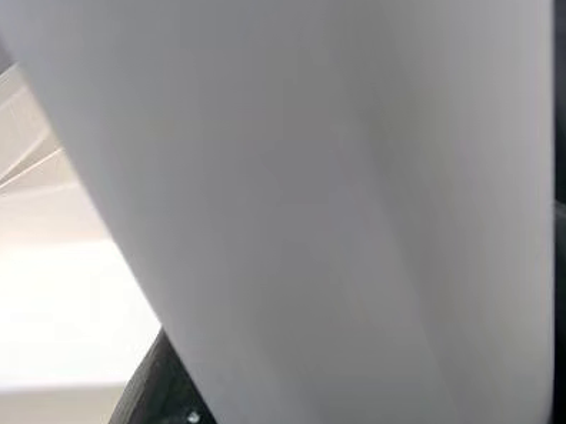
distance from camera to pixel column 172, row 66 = 48 mm
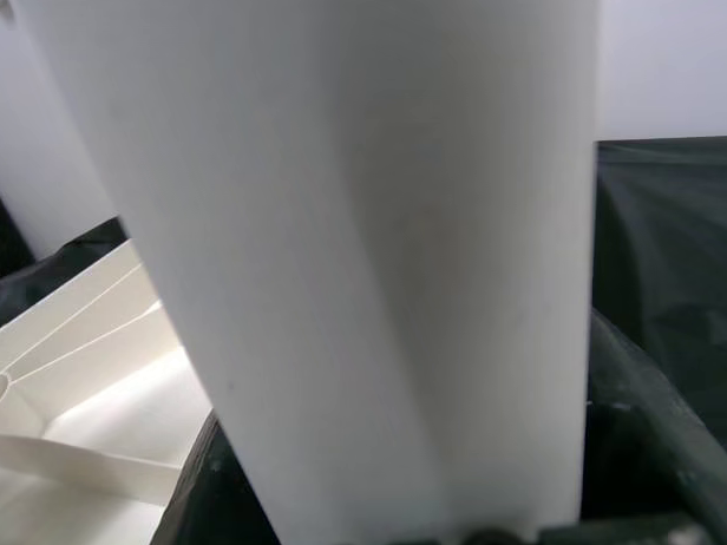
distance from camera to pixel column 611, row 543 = 54 mm
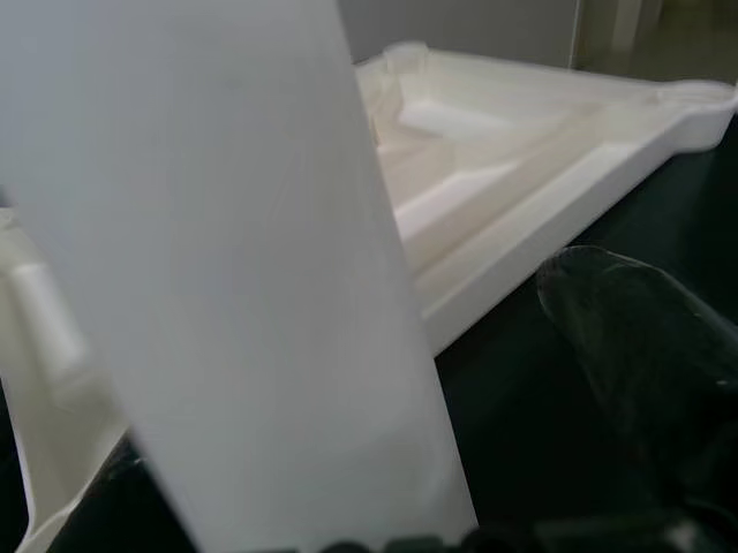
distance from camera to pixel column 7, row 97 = 46 mm
